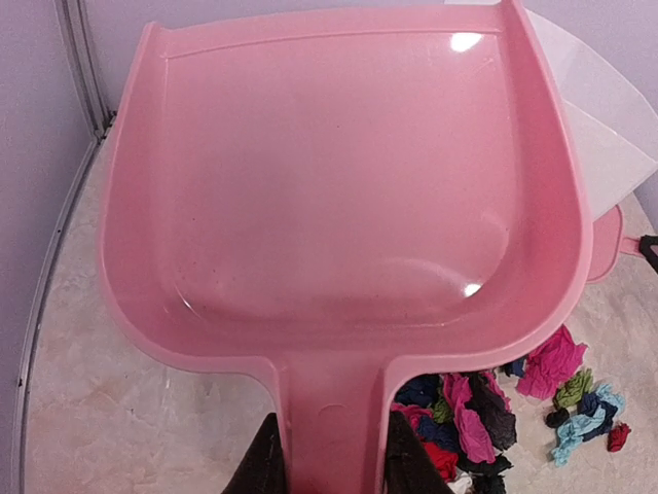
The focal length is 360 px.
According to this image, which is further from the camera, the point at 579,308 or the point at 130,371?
the point at 579,308

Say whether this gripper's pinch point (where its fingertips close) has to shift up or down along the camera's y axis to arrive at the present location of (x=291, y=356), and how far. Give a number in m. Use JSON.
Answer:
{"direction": "up", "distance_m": 0.027}

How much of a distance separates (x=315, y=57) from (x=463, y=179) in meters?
0.068

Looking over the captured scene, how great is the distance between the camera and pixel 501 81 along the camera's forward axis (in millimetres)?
112

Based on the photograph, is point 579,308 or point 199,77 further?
point 579,308

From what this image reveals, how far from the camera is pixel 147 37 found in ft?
0.384

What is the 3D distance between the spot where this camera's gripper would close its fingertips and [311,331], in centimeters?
2.9

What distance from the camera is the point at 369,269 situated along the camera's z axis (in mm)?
115

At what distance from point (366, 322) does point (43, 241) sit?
1.544ft

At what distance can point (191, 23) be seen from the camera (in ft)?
1.331

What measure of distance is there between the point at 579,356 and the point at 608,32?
532 mm

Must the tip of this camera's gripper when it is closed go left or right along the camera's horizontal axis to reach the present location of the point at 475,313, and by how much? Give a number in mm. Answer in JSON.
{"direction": "right", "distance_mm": 44}

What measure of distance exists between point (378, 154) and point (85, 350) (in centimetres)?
35.1

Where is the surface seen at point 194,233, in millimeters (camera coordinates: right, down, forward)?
(-47, -5, 122)

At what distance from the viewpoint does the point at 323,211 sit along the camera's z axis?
0.118 metres

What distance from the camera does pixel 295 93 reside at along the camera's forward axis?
12.0cm

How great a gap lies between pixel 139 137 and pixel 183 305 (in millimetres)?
63

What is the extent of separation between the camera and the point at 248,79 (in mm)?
122

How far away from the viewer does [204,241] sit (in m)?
0.121

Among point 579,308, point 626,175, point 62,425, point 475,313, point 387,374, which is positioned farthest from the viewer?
point 579,308

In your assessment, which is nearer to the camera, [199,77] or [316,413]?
[316,413]

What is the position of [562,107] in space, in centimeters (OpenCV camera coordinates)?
(7.0, -4.2, 8.8)

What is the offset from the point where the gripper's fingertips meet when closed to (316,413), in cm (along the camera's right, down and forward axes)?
(-0.4, -1.5, -2.0)

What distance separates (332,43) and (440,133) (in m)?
0.051

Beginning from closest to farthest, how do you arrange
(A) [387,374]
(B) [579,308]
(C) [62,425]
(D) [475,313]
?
(A) [387,374] → (D) [475,313] → (C) [62,425] → (B) [579,308]

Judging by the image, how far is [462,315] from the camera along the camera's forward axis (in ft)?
0.354

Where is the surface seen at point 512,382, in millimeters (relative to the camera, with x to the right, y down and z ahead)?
(212, 156, 366)
